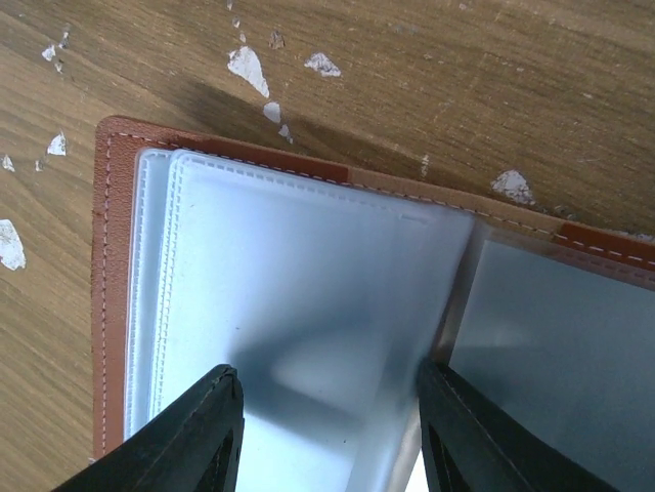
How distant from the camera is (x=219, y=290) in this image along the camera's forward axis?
101 mm

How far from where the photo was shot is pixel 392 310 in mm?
89

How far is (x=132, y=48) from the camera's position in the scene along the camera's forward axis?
0.348 feet

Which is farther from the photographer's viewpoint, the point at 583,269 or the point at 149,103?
the point at 149,103

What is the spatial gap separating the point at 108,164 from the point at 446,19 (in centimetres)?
8.8

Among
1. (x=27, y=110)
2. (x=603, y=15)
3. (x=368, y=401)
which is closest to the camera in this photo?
(x=603, y=15)

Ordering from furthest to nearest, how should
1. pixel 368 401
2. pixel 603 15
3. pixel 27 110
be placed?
pixel 27 110
pixel 368 401
pixel 603 15

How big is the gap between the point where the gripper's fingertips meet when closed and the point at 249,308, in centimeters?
2.7

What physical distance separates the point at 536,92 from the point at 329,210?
0.155 ft

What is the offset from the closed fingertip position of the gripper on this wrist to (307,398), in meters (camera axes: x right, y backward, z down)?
(-0.006, -0.005, 0.005)

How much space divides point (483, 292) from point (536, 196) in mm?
22

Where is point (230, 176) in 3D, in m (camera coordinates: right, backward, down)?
(-0.023, -0.092, -0.016)

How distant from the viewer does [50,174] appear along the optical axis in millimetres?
126

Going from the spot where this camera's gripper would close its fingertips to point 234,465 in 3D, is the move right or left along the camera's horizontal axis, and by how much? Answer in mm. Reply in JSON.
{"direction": "left", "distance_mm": 22}

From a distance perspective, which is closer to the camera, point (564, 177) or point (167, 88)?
point (564, 177)

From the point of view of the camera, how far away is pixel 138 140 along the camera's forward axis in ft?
0.328

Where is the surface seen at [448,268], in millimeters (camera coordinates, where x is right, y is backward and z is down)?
(25, -84, 4)

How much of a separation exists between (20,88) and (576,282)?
16.1cm

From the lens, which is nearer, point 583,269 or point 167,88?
point 583,269

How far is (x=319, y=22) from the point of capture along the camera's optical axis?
8.8 cm

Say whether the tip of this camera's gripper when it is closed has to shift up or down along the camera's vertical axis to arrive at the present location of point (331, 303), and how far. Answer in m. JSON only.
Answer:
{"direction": "up", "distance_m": 0.020}

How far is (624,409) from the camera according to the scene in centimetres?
8.1

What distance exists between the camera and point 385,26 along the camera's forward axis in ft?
0.275

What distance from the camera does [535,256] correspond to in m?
0.079

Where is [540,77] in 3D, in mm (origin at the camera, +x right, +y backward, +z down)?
(41, -77, -33)

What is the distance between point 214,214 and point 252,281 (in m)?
0.018

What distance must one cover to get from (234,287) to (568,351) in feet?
0.247
